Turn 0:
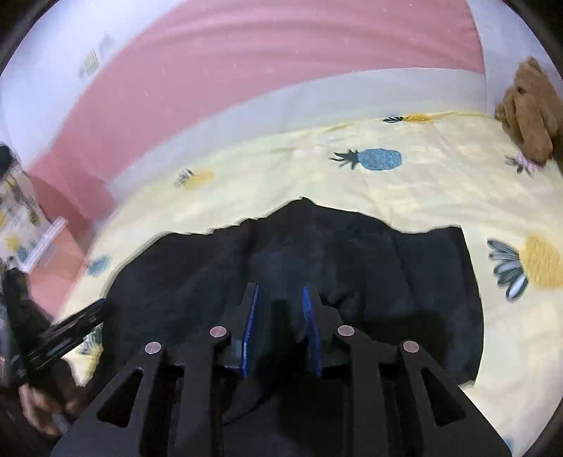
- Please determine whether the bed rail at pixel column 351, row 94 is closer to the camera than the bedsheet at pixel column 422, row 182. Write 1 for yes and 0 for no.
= 0
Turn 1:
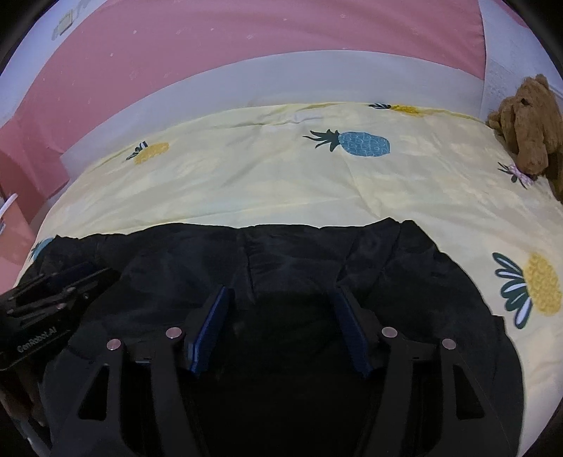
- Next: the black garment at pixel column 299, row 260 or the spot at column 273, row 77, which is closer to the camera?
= black garment at pixel column 299, row 260
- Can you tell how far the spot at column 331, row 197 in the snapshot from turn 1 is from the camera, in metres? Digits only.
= 0.270
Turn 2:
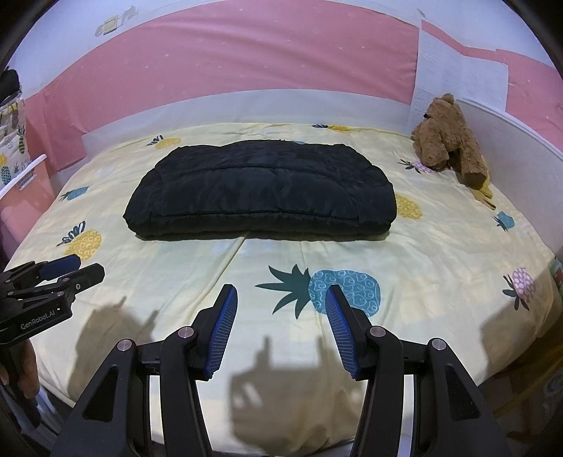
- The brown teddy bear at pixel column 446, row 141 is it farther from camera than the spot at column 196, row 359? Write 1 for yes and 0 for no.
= 1
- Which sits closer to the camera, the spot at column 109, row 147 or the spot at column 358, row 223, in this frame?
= spot at column 358, row 223
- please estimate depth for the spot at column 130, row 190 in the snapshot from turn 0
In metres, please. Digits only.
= 0.810
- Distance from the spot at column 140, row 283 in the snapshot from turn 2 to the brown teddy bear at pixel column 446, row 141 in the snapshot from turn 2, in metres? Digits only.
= 0.969
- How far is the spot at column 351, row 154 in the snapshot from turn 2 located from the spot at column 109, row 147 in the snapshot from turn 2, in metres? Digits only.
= 1.110
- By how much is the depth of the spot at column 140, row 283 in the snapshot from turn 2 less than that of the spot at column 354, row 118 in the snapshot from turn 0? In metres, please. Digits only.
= 0.297
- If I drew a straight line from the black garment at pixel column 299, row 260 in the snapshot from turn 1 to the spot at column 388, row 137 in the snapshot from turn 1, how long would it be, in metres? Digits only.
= 0.379
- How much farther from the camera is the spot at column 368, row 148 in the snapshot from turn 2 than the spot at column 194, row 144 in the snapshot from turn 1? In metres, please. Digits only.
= 0.288
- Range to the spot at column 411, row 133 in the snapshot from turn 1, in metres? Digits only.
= 0.384
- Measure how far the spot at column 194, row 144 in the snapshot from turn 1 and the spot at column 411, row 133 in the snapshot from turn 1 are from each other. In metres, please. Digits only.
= 0.503
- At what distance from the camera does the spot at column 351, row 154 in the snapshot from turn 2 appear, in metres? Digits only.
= 0.440
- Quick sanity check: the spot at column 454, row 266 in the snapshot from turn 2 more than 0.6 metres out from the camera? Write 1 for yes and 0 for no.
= 0
